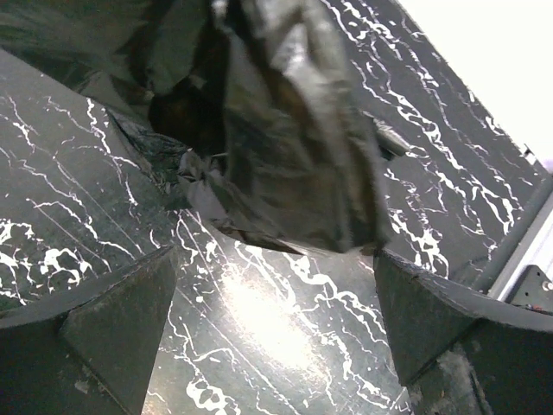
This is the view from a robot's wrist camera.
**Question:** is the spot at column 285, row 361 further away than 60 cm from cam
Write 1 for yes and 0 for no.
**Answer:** 0

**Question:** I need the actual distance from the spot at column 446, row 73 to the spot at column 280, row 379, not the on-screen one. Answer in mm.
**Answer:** Around 498 mm.

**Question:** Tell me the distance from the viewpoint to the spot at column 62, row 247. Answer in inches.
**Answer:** Depth: 12.9 in.

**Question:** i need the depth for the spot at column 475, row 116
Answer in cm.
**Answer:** The spot at column 475, row 116 sits about 52.2 cm away.

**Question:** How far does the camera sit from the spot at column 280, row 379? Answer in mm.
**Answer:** Estimated at 369 mm.

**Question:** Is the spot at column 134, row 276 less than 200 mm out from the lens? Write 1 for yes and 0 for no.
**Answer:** 1

